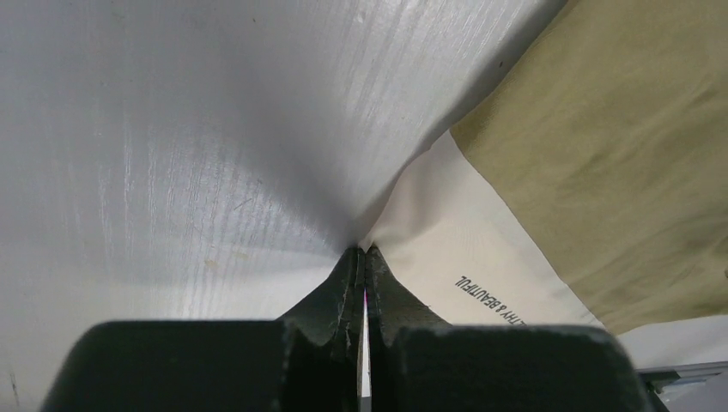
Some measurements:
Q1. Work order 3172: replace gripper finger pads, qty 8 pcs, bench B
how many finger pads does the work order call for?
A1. 8 pcs

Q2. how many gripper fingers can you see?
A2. two

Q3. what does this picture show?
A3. A black two-fingered gripper is at the edge of a cream and olive piece of fabric with some printed text, lying on a pale, shiny surface.

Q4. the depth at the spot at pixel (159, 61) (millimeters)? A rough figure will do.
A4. about 86 millimetres

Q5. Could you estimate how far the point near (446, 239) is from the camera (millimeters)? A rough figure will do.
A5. about 160 millimetres

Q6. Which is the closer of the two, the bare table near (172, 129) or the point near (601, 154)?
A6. the bare table

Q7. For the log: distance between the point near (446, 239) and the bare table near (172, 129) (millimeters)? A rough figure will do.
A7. about 112 millimetres

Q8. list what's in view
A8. black gripper, cream and olive fabric, pale grey surface

